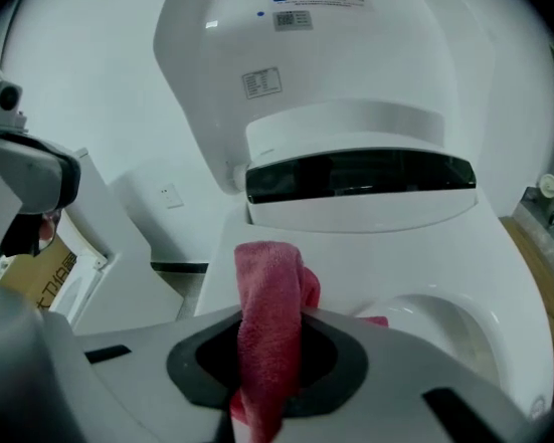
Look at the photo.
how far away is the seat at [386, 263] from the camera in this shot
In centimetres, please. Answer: About 12.4 centimetres from the camera.
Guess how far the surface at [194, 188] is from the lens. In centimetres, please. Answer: Approximately 42.2 centimetres.
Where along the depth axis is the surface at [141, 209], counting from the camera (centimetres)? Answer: About 49.2 centimetres from the camera.
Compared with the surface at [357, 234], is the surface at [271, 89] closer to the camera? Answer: No
